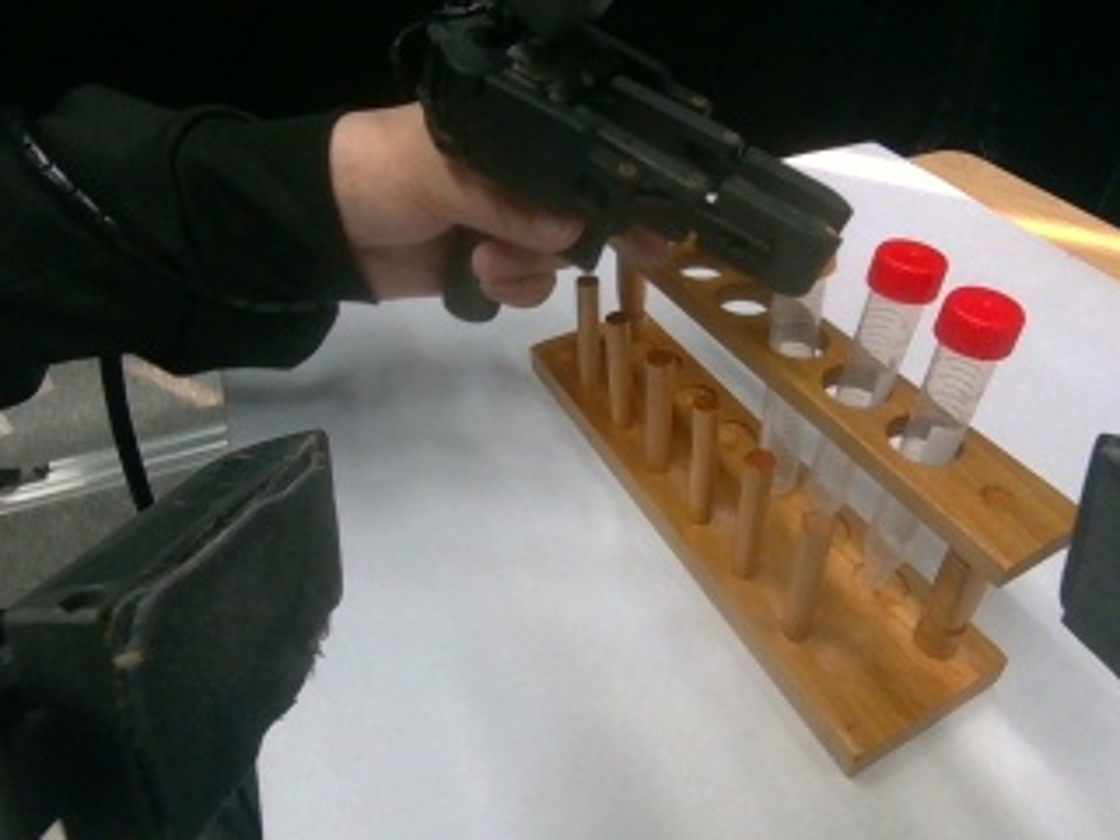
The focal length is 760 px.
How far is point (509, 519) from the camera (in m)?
0.320
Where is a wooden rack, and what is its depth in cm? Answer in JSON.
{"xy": [876, 656], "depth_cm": 25.3}
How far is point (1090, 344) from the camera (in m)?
0.409
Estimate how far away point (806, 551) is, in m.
0.227
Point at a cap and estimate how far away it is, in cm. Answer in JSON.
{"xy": [981, 320], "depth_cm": 19.7}
